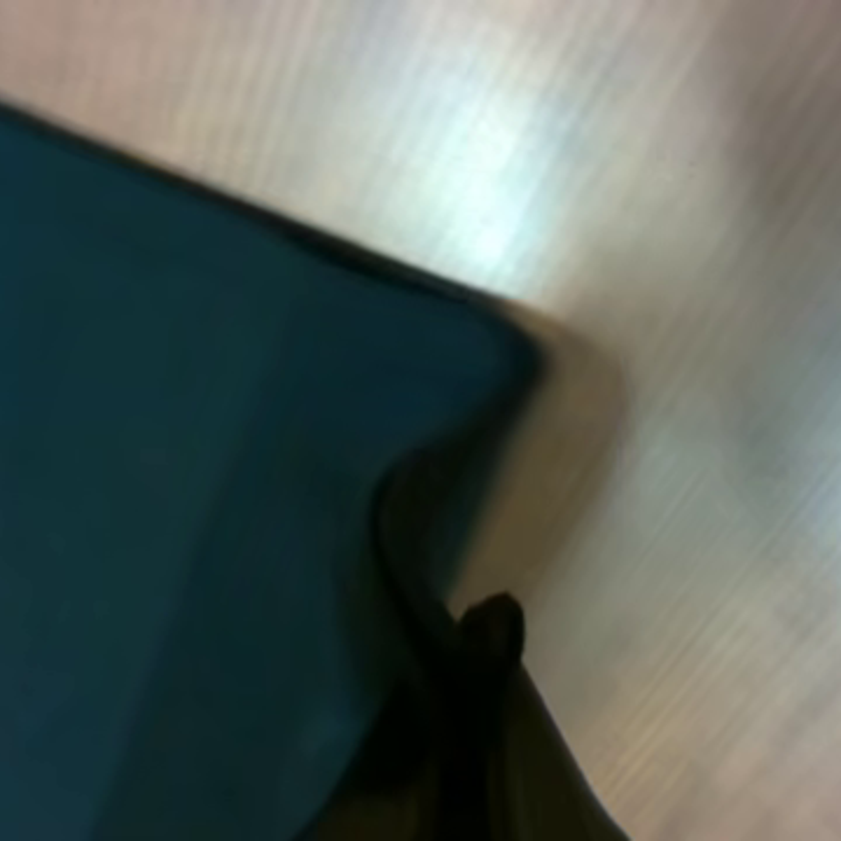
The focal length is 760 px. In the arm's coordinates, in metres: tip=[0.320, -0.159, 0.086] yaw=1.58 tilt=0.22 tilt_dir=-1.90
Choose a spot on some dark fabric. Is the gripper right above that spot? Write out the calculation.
Dark fabric: pixel (85, 393)
Going straight down, the gripper lands at: (545, 430)
Gap right in the image ≈ -0.120 m
Gap up in the image ≈ 0.003 m
Image right, in the arm's axes = (cos(yaw), sin(yaw)) = (cos(1.58), sin(1.58)) = (-0.009, 1.000)
Image up, in the arm's axes = (-sin(yaw), cos(yaw)) = (-1.000, -0.009)
Move = gap right · image right + gap up · image up = -0.120 · (-0.009, 1.000) + 0.003 · (-1.000, -0.009) = (-0.002, -0.120) m
Target = tip + move = (0.320, -0.159) + (-0.002, -0.120) = (0.318, -0.279) m
Distance to move = √((-0.002)² + (-0.120)²) = 0.120 m
Lined up (within 0.02 m)? 0.120 ≥ 0.02, so no
